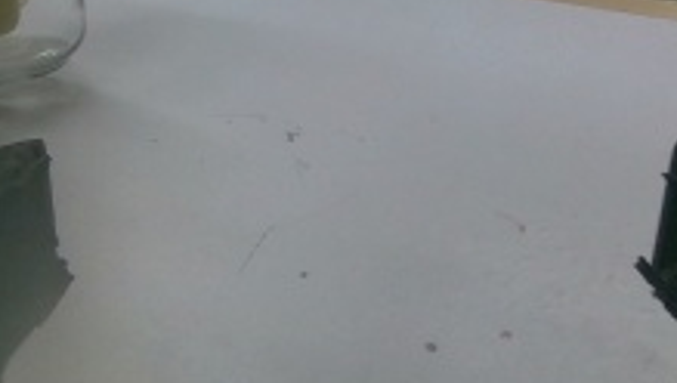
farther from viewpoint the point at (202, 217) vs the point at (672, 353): point at (202, 217)
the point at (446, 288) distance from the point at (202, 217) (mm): 89
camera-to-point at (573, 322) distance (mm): 202
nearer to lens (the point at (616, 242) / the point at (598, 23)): point at (616, 242)
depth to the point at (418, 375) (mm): 186
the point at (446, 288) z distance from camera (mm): 213
